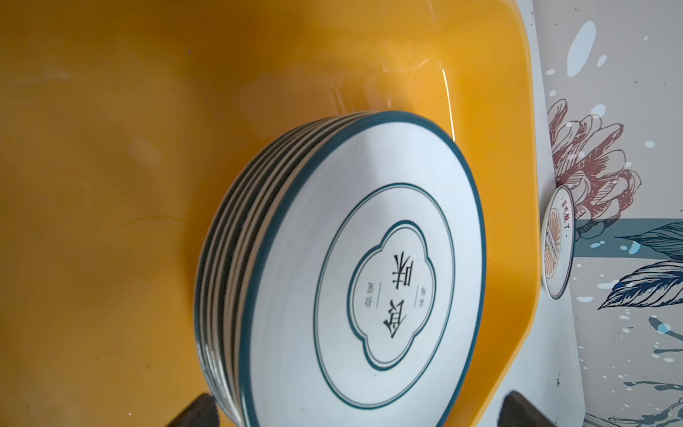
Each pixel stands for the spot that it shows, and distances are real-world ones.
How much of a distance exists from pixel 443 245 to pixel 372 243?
65 mm

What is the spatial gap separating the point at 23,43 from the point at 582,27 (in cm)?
56.1

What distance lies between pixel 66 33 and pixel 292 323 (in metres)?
0.126

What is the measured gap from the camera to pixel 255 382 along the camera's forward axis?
10.6cm

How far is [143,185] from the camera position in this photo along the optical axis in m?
0.137

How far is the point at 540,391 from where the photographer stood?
1.714 feet

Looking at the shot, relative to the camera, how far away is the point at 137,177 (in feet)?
0.445

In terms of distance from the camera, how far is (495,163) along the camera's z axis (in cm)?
26.8

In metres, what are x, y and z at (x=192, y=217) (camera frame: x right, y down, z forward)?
(-0.070, 0.002, 0.150)

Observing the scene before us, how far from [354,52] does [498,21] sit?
105 mm

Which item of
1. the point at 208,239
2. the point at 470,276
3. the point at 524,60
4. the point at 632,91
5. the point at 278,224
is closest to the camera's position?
the point at 278,224

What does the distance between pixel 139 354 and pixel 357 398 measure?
9.9 cm

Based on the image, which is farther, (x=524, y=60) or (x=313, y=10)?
(x=524, y=60)

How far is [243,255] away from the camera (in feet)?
0.371

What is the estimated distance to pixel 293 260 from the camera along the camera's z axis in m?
0.114

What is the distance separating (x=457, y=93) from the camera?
26.8cm

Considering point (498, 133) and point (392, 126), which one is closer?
point (392, 126)

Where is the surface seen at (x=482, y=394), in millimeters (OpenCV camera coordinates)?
(103, 123, 214)

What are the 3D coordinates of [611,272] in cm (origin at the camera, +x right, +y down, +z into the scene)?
(52.9, 10.8, 57.3)

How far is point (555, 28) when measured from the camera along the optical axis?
43.5 centimetres

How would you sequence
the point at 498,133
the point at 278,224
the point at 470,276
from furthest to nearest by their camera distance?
the point at 498,133
the point at 470,276
the point at 278,224

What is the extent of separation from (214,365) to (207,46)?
0.131m

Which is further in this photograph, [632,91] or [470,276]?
[632,91]
